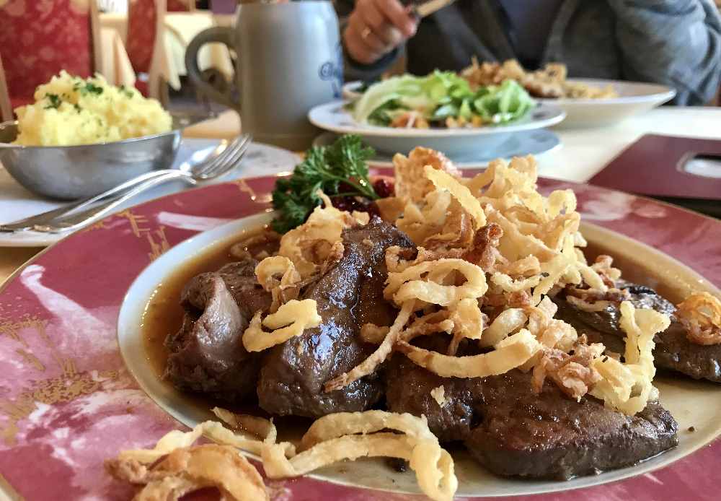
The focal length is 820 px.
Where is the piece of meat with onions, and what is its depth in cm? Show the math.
Position in the image: (528, 424)
Endpoints: (386, 393), (673, 445)
Size in the image = sqrt((673 - 386)**2 + (445 - 393)**2) = 292 px
True size ~ 12.0 cm
Depth = focal length * true size / size in the image = 820 * 12.0 / 292 = 33.7 cm
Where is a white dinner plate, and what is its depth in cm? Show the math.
Position in the image: (429, 137)
Endpoints: (310, 120), (561, 120)
Size in the image = 561 - 310 = 251 px
True size ~ 18.8 cm
Depth = focal length * true size / size in the image = 820 * 18.8 / 251 = 61.4 cm
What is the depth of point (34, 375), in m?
0.336
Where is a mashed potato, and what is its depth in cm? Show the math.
Position in the image: (87, 113)
Endpoints: (18, 115), (166, 112)
Size in the image = sqrt((166 - 18)**2 + (115 - 112)**2) = 148 px
True size ~ 9.7 cm
Depth = focal length * true size / size in the image = 820 * 9.7 / 148 = 53.7 cm
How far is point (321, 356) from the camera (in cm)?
34.5
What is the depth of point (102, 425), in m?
0.317
